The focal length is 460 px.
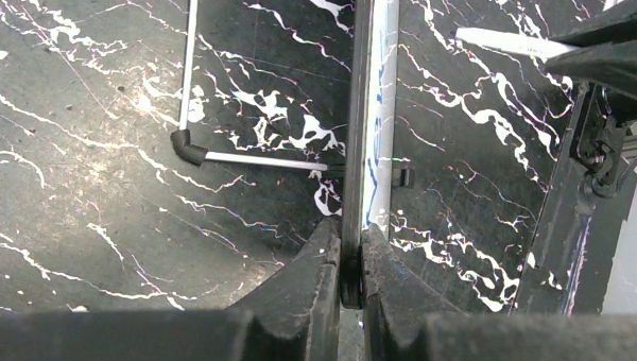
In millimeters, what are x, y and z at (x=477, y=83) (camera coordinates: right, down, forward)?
(147, -90, 412)

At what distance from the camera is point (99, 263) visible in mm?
268

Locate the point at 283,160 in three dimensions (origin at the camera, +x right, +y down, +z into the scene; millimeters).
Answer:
(-23, -14, 322)

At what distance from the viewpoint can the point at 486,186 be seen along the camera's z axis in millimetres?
402

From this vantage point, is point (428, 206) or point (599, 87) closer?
point (428, 206)

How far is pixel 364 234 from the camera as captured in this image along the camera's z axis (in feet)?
0.408

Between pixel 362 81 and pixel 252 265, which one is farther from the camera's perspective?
pixel 252 265

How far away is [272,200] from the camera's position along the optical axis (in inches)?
12.42

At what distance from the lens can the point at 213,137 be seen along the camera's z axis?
303mm

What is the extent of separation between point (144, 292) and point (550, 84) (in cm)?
42.3

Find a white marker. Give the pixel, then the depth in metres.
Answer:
[511,44], 0.260 metres

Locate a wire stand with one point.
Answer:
(193, 44)

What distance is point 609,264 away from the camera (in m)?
0.468

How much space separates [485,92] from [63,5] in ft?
1.099

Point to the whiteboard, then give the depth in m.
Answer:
(379, 54), 0.146 m

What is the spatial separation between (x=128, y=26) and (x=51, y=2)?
0.134 feet

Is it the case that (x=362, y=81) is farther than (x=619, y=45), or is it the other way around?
(x=619, y=45)

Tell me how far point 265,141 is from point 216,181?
0.144ft

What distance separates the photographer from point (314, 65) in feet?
1.119

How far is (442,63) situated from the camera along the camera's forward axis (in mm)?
396
